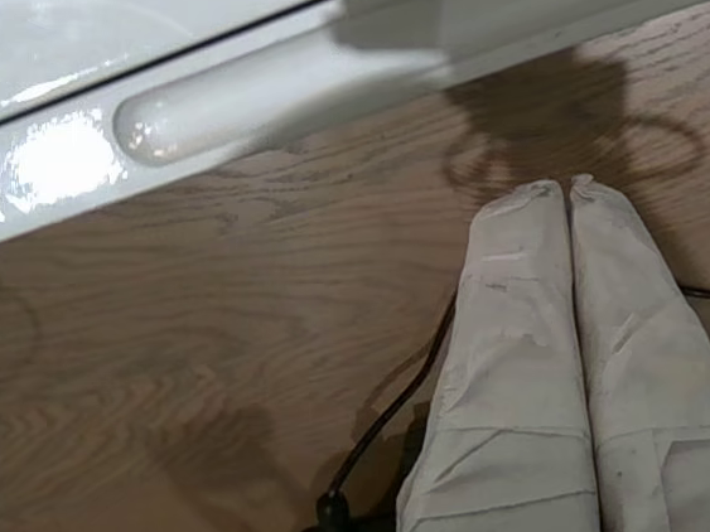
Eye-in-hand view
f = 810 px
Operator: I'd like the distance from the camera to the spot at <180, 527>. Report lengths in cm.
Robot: 102.2
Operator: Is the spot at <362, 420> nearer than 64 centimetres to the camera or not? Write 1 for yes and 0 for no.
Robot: 0
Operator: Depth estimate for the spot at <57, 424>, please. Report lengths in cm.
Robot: 100.3
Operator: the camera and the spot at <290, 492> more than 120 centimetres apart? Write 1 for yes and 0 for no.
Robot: 0
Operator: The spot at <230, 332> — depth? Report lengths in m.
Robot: 0.888
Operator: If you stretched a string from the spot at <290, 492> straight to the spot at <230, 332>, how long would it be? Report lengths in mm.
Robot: 209
